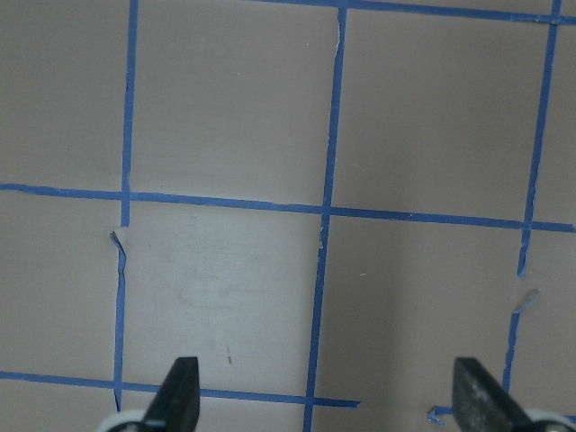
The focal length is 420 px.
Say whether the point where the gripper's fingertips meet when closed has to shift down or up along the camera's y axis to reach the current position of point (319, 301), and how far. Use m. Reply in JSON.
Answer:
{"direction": "down", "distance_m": 0.046}

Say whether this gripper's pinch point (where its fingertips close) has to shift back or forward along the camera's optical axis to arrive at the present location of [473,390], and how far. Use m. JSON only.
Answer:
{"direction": "back", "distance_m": 0.033}

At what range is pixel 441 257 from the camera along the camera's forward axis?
19.78 inches

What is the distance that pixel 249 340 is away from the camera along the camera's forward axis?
51.4cm

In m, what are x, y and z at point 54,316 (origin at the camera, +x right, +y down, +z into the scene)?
(-0.294, 0.125, 0.514)

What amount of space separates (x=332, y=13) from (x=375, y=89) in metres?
0.099

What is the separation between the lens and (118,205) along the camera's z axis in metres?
0.500

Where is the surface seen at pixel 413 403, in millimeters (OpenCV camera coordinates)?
(152, 236, 520)

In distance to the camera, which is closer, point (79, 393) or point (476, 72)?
point (476, 72)

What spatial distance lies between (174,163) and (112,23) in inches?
6.86

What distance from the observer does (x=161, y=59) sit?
0.483 meters

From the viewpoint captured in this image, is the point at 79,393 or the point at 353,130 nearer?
the point at 353,130

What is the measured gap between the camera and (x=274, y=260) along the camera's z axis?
504mm

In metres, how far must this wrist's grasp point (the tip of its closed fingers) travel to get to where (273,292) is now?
0.352

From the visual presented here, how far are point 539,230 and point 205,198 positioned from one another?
0.402 meters

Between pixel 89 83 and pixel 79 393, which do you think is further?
pixel 79 393

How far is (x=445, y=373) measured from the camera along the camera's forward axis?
1.693 feet

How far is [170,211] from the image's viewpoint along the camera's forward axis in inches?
19.69

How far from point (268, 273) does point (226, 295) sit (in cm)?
5.9

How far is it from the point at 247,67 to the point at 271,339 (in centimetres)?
32.8

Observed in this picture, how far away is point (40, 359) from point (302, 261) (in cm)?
35.1

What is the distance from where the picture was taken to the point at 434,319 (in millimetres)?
510

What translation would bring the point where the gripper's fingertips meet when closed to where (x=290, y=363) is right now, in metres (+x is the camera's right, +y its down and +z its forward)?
(-0.014, 0.125, 0.356)

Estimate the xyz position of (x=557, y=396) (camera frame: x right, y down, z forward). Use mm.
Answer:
(332, 227, 517)

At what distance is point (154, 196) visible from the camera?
0.499 meters
